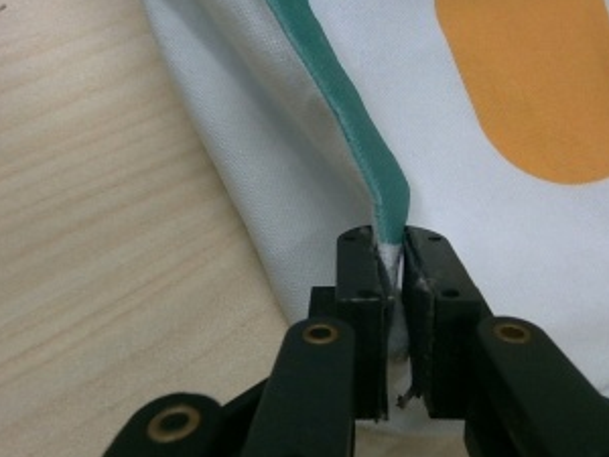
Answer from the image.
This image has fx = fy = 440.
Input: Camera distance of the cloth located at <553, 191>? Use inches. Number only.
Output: 6.7
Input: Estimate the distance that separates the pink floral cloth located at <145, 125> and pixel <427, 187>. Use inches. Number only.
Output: Not in view
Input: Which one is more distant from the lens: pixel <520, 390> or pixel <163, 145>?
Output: pixel <163, 145>
